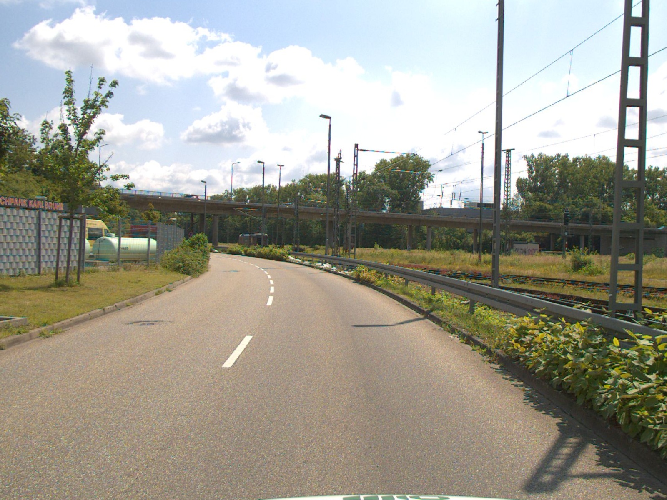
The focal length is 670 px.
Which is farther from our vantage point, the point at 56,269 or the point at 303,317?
the point at 56,269

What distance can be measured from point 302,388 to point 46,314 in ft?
25.7

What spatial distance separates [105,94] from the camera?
2036cm

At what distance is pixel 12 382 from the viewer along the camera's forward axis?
7686 millimetres

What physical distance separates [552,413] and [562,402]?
0.42m

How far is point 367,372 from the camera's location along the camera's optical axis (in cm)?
816

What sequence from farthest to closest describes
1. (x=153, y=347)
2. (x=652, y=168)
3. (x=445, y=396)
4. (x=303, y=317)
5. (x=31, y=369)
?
(x=303, y=317) → (x=153, y=347) → (x=31, y=369) → (x=652, y=168) → (x=445, y=396)

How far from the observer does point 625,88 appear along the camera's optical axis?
837 cm

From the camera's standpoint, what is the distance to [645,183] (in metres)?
8.41

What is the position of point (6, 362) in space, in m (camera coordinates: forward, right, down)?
(8.97, -4.26, 1.40)

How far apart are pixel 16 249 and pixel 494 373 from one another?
719 inches

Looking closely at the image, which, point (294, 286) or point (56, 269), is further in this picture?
point (294, 286)

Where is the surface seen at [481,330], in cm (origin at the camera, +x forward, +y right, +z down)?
(1081, 239, 124)

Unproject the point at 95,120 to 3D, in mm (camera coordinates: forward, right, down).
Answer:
(19829, -6912, -3583)

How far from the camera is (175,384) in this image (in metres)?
7.54

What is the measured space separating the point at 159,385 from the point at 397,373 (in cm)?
276

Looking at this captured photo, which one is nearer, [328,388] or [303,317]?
[328,388]

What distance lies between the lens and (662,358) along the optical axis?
554 cm

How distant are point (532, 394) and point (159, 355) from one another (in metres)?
5.18

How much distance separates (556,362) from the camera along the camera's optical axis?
685 cm

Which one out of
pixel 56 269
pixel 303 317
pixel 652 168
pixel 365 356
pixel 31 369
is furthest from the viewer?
pixel 56 269

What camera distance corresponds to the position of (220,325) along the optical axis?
13.0m

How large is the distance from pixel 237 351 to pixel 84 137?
12506 mm
